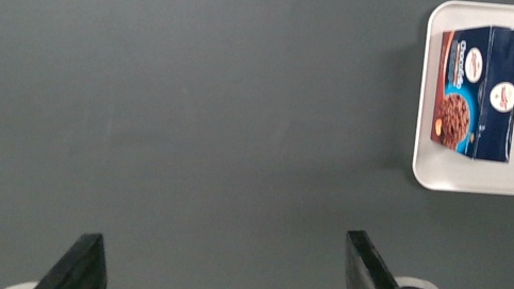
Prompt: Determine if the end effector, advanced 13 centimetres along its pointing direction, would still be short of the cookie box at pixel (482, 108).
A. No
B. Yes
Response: B.

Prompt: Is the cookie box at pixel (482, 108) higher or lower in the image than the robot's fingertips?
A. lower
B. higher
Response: B.

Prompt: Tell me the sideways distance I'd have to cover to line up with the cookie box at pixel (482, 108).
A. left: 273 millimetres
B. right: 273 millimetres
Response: B.

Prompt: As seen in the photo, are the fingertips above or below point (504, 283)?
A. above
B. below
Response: A.

